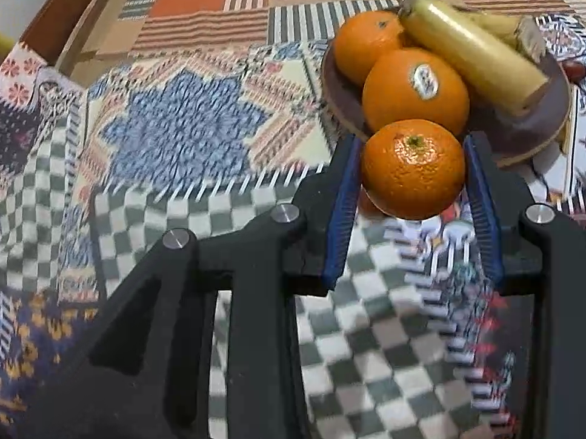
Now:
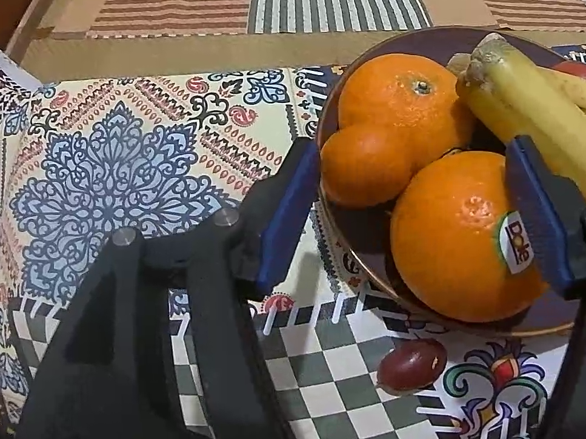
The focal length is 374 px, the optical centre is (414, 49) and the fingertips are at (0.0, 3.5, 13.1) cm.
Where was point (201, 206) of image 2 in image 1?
[246, 116]
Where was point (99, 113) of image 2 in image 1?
[170, 75]
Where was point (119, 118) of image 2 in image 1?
[186, 76]
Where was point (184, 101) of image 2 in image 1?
[232, 63]
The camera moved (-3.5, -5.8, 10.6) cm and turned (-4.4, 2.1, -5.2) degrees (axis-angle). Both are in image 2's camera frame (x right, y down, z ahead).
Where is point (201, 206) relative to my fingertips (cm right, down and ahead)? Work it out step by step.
In image 1: (246, 116)
Lens distortion: too large to triangulate
Estimated depth ≈ 14.9 cm
Right of the camera ≈ -10.4 cm
Down from the camera ≈ 7.7 cm
Offset = (right, down, depth) − fingertips = (-10.4, 7.7, 14.9) − (0.0, 3.5, 13.1) = (-10.4, 4.2, 1.8) cm
Is that point where the fingertips would close? no
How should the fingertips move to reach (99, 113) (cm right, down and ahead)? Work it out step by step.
In image 1: (170, 75)
Lens distortion: too large to triangulate
Estimated depth ≈ 16.6 cm
Right of the camera ≈ -19.4 cm
Down from the camera ≈ 4.0 cm
Offset = (right, down, depth) − fingertips = (-19.4, 4.0, 16.6) − (0.0, 3.5, 13.1) = (-19.4, 0.5, 3.5) cm
Is that point where the fingertips would close? no
